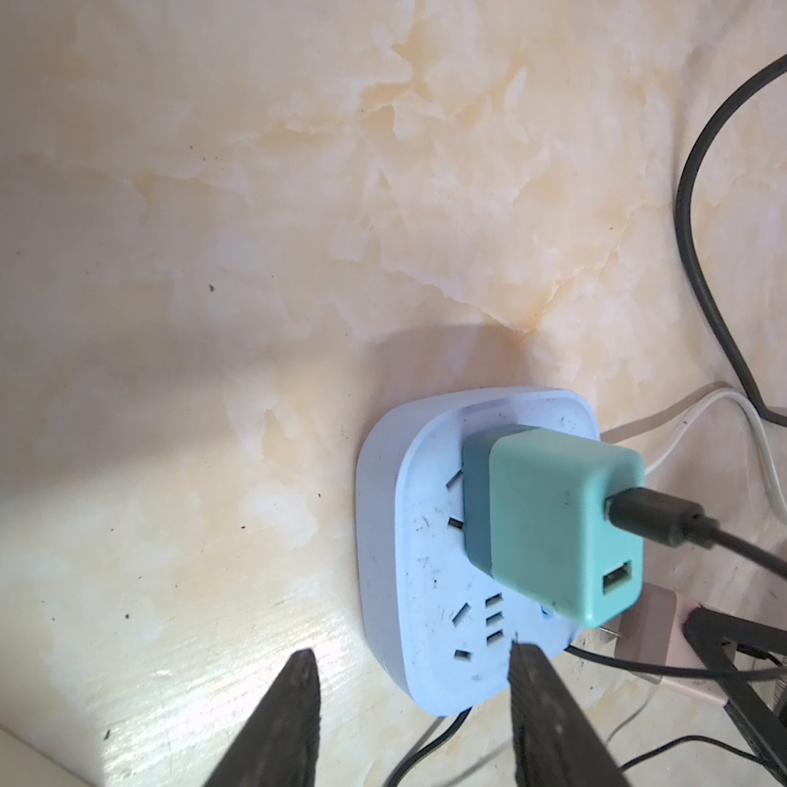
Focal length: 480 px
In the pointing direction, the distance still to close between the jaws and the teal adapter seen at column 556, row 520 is 0.033 m.
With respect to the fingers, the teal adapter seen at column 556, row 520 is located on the right.
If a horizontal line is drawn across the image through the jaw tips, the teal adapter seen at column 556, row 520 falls above it.
